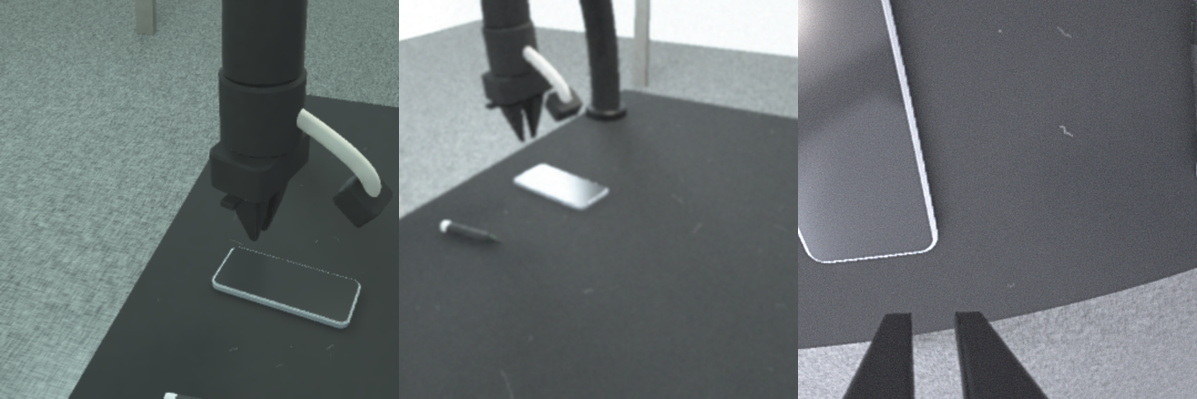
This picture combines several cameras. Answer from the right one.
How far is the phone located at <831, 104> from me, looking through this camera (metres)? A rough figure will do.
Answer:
0.14 m.
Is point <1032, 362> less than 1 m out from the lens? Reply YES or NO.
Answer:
NO.
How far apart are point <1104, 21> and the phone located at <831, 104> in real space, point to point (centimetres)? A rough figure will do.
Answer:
12 cm.
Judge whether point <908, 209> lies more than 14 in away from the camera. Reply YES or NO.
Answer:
NO.
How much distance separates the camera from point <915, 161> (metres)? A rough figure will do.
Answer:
0.16 m.
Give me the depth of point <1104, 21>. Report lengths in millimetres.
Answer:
149 mm.
